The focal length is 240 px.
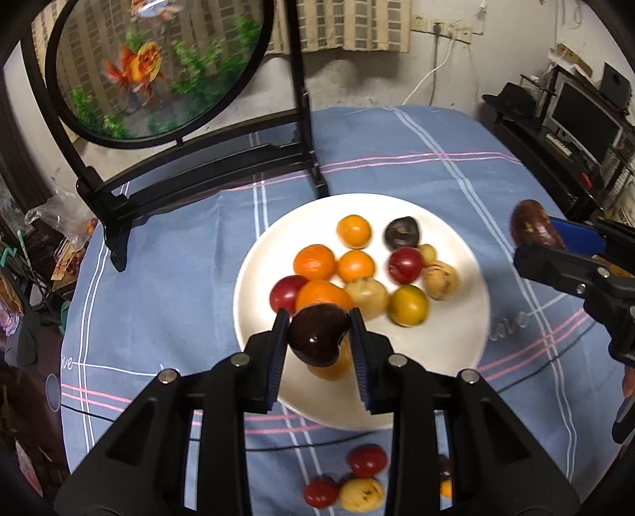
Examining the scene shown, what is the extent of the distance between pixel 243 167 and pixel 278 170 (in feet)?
0.22

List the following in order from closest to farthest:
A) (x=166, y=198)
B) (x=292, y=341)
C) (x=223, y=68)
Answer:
(x=292, y=341) < (x=223, y=68) < (x=166, y=198)

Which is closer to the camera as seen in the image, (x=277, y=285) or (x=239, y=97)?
(x=277, y=285)

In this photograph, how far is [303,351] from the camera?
103mm

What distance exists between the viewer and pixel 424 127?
40.4cm

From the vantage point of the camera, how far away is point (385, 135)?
1.286 feet

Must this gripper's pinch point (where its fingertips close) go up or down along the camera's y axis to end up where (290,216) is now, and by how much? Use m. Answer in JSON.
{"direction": "up", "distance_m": 0.075}

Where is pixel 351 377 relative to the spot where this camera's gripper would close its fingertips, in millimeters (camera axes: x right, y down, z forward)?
(32, 79, 68)

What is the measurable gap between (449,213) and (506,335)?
0.18m

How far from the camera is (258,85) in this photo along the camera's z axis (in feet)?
2.47

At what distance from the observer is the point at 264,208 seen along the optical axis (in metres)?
0.33

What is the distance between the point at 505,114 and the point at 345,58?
72.7 centimetres

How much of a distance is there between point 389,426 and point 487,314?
139 mm

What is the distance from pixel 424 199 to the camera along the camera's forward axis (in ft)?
1.01

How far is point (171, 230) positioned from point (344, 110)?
1.349 feet

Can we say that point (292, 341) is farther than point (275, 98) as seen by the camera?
No

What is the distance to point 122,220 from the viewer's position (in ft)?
1.01

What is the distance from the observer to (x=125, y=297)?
0.847 feet

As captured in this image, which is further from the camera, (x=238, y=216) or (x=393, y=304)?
(x=238, y=216)

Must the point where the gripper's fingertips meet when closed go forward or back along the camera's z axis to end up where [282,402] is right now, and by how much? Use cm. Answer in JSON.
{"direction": "forward", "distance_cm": 3.5}

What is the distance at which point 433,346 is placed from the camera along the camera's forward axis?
207 mm

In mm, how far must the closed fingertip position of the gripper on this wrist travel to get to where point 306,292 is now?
56

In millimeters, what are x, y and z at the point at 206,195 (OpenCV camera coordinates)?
(-176, -88, 351)

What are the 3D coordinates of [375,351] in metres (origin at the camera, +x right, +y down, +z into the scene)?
(0.022, 0.038, 0.084)

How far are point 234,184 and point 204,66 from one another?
19.7 cm

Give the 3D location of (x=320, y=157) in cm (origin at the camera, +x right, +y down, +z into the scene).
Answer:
(0.5, -15.3, 37.7)

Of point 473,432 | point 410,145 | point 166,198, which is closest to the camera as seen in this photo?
point 473,432
